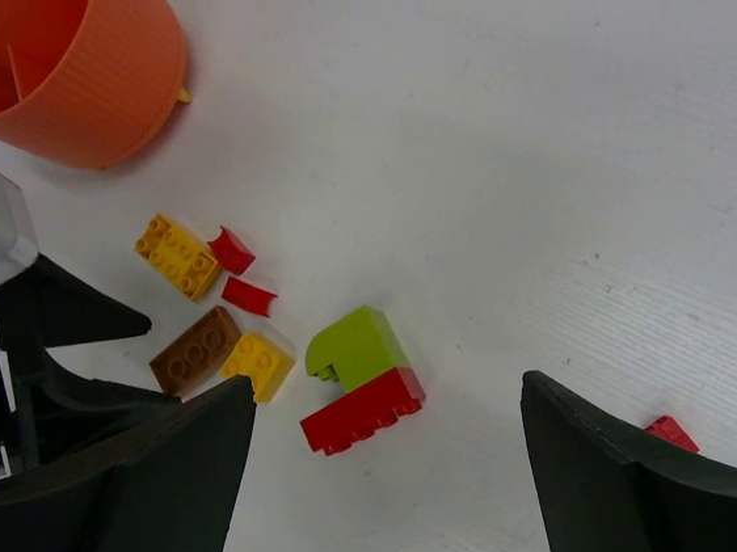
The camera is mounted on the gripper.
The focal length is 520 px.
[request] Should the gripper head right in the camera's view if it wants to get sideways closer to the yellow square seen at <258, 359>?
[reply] no
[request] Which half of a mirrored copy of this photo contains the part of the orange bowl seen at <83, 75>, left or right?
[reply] right
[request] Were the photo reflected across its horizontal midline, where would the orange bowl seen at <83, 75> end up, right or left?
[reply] left
